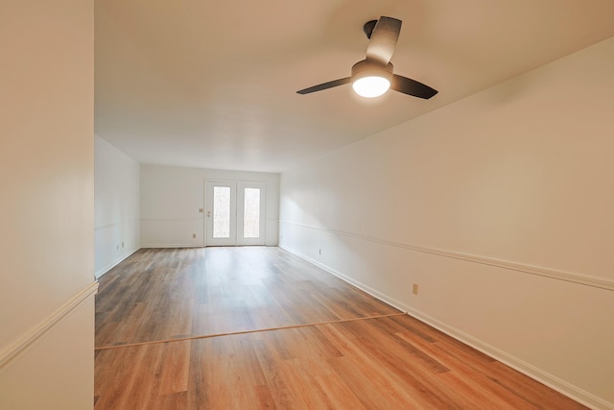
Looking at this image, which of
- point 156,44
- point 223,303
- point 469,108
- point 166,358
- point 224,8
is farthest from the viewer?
point 223,303

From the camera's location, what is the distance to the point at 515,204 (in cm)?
221

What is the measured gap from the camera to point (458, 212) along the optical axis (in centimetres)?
269

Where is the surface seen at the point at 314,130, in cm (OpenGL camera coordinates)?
(10, 103, -378)

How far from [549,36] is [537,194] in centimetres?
106

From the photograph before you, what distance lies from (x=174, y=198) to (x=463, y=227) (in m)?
7.12

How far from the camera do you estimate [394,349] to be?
7.89 feet

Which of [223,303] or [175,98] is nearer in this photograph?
[175,98]

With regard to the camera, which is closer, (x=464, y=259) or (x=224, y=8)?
(x=224, y=8)

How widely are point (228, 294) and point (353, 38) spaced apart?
3.32 m

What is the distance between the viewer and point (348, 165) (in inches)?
181

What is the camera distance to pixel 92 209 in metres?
1.41

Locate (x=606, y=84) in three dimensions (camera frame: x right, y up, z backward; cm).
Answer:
(190, 76, -175)

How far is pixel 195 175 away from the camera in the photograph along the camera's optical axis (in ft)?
25.3

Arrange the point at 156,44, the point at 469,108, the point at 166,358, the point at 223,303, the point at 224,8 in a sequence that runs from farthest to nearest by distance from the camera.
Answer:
the point at 223,303 → the point at 469,108 → the point at 166,358 → the point at 156,44 → the point at 224,8

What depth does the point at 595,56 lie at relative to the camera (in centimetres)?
180

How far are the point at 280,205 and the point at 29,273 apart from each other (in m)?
7.54

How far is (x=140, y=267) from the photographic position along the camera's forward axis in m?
5.19

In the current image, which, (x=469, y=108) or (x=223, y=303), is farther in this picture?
(x=223, y=303)

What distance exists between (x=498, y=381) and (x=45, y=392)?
260cm

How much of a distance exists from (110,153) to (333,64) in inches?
186

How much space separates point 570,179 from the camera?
6.24 feet

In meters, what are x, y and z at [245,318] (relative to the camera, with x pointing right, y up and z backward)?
(-0.67, -1.23, -2.99)
